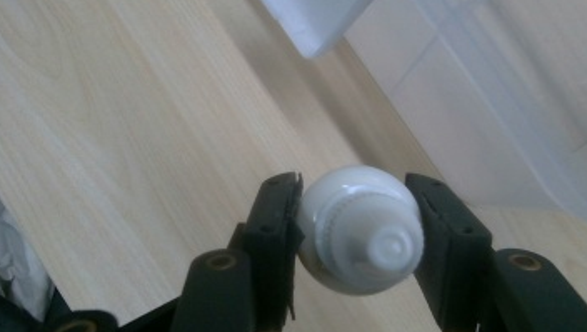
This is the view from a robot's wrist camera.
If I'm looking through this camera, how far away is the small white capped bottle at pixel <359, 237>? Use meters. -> 0.074 meters.
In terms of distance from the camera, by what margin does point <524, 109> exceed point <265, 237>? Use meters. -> 0.136 meters.
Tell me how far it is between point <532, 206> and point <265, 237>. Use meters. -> 0.198 meters.
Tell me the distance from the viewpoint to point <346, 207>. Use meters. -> 0.079 meters.
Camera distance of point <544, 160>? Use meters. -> 0.208 meters.
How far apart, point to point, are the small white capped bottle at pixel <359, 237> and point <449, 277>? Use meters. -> 0.021 meters.
